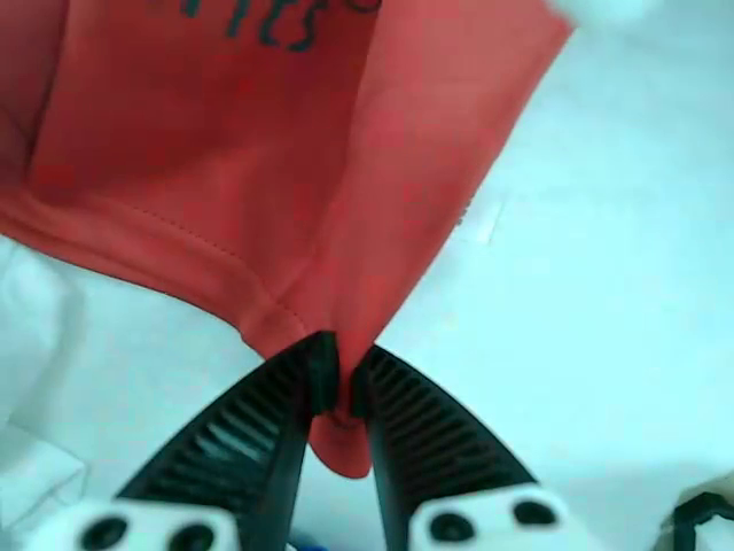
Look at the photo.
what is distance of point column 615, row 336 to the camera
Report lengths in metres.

Roughly 0.165 metres.

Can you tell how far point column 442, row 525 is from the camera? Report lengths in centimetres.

Roughly 7.5 centimetres.

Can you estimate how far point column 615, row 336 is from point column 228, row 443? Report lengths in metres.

Roughly 0.127 metres.

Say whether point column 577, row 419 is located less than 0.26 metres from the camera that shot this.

Yes.

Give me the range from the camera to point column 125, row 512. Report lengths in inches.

Roughly 2.9 inches.

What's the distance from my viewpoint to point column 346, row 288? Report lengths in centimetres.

Roughly 13.5 centimetres.

